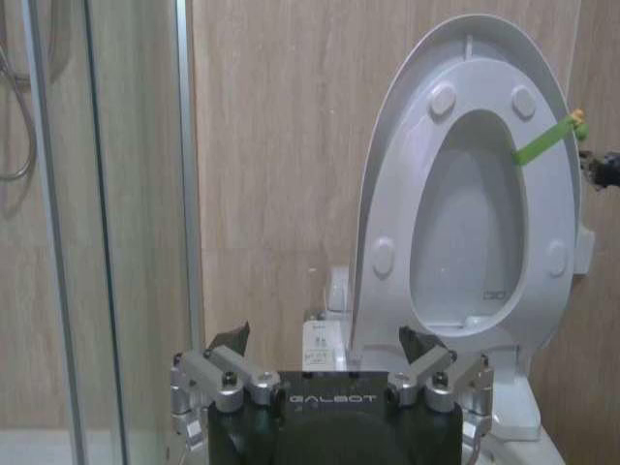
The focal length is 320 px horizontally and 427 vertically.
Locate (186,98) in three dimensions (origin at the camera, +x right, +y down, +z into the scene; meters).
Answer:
(-0.343, -0.280, 0.842)

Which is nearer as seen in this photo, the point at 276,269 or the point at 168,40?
the point at 168,40

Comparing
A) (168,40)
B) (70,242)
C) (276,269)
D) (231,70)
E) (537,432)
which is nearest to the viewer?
(70,242)

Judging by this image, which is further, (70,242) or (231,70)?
(231,70)

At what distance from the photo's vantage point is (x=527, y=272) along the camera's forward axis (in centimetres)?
58.2

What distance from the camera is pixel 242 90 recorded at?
872mm

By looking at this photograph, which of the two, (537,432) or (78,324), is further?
(537,432)

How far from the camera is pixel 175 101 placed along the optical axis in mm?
829

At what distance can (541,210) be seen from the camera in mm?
583

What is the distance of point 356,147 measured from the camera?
2.978 ft

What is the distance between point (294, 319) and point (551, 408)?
0.83 metres

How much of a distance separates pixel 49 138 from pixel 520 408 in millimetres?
933

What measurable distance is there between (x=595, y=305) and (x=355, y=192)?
0.68 meters

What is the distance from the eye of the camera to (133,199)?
66.0cm

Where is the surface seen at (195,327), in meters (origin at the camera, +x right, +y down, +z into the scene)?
(-0.358, 0.207, 0.945)

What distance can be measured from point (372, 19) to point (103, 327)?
2.733ft

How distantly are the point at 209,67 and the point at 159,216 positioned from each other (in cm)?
33.7

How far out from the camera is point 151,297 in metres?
0.75

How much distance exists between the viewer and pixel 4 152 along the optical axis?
34.07 inches

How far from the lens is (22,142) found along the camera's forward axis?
0.86 meters

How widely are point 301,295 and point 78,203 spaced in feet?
1.94

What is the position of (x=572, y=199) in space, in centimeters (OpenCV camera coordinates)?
(47.2, -5.1, 56.7)

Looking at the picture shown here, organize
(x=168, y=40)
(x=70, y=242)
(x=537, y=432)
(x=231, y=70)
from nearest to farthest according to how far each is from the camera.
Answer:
1. (x=70, y=242)
2. (x=537, y=432)
3. (x=168, y=40)
4. (x=231, y=70)
